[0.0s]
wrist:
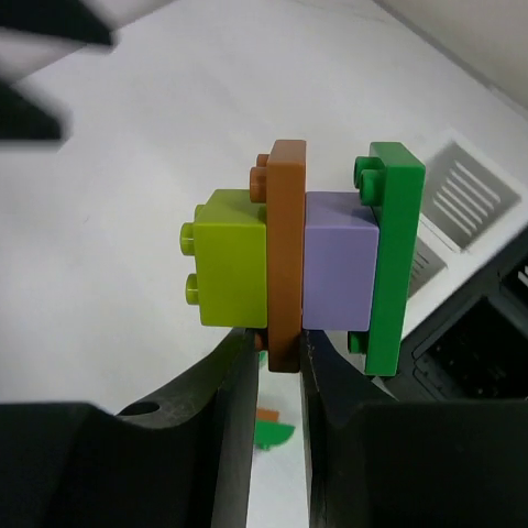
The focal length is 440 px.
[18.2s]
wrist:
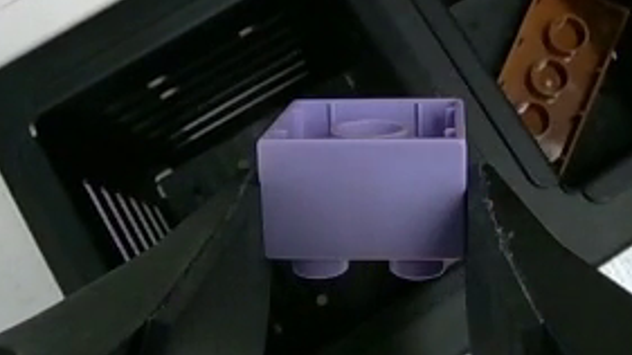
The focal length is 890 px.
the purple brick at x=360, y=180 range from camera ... 0.13 m
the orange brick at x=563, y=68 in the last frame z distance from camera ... 0.29 m
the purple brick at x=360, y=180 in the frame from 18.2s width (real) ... 0.03 m
